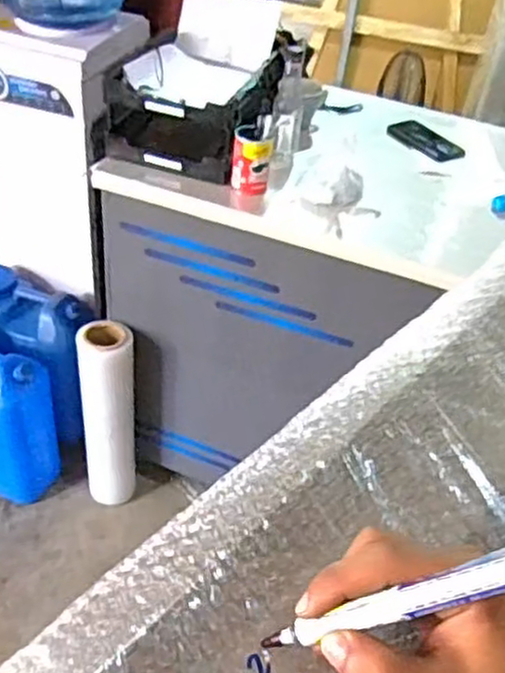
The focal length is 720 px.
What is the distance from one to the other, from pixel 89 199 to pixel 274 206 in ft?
1.52

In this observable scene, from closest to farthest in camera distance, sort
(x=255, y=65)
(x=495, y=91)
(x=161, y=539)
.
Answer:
1. (x=161, y=539)
2. (x=255, y=65)
3. (x=495, y=91)

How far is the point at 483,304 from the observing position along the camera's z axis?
1.772 ft

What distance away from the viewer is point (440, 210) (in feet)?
4.48

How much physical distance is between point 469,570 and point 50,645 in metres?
0.18

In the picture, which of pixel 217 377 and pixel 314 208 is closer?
pixel 314 208

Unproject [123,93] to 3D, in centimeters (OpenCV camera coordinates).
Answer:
(-22.3, -41.3, 127.8)

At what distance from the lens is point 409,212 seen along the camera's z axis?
1348mm

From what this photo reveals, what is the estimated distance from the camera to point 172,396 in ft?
5.33

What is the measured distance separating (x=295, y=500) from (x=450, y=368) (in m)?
0.16

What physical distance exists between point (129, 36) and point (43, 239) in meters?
0.49

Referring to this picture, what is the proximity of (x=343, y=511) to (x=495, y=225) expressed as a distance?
105.2cm

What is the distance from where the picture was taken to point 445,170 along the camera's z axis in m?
1.47

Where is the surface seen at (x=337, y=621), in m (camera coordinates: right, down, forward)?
(0.038, 0.126, 0.307)

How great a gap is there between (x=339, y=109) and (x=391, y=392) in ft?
4.14

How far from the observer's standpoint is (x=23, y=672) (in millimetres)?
283

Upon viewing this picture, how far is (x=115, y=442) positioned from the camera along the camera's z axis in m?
1.64

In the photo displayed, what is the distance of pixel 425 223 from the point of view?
1333 millimetres

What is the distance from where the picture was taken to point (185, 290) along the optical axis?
57.02 inches

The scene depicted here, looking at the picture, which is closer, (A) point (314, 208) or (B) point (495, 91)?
(A) point (314, 208)

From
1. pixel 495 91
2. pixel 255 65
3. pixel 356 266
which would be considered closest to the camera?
pixel 356 266

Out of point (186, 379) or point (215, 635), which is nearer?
point (215, 635)

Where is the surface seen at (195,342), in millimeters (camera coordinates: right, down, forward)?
(-121, 14, 1518)
